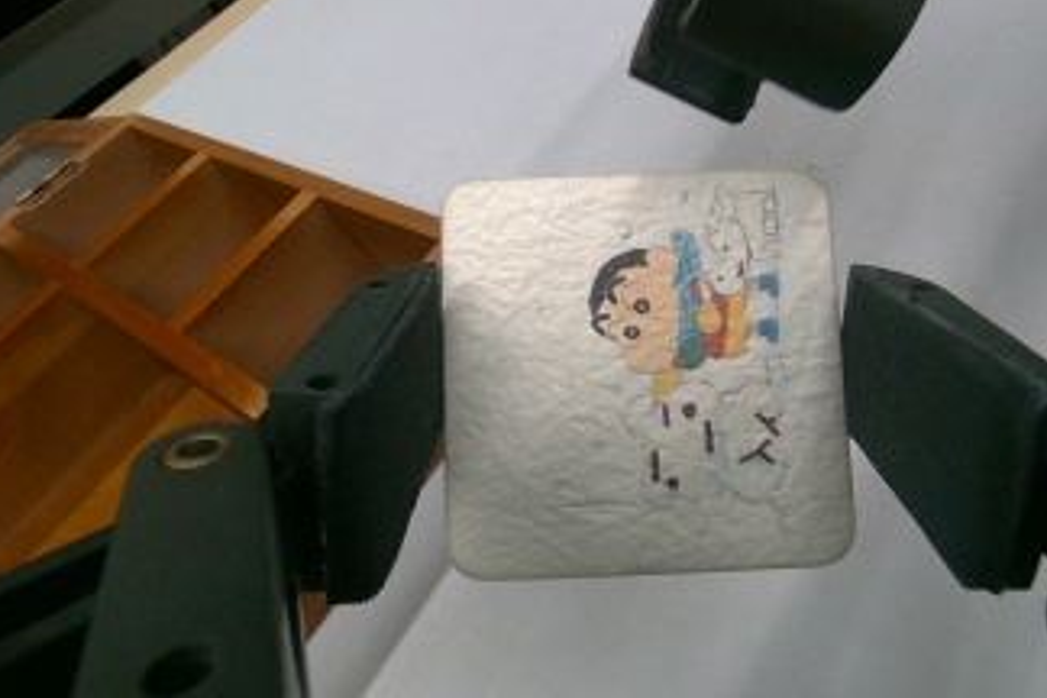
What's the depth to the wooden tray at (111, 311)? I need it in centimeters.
I'd say 20.4 cm.

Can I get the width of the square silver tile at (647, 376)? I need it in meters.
Around 0.052 m, I'd say.

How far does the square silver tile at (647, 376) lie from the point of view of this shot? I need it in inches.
The camera is 3.6 in from the square silver tile at (647, 376).

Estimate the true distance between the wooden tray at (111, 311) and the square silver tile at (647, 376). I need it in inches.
Best guess: 7.4 in.

